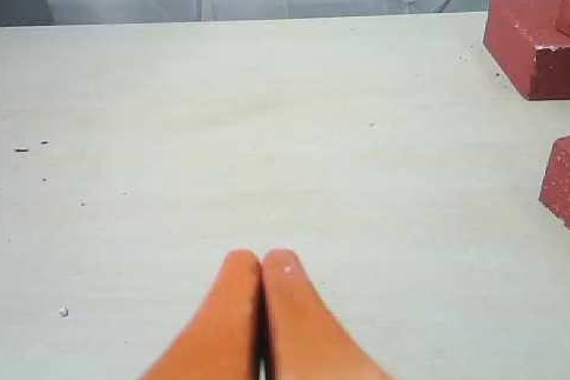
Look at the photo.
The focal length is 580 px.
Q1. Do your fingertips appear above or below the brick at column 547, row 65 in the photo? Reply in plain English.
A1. In the photo, the fingertips are below the brick at column 547, row 65.

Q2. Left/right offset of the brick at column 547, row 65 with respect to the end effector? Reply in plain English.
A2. For the brick at column 547, row 65: 9 in to the right.

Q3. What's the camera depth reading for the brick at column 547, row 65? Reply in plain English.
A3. The depth is 19 in.

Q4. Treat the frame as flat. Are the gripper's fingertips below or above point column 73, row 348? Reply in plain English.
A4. The gripper's fingertips appear above point column 73, row 348 in the frame.

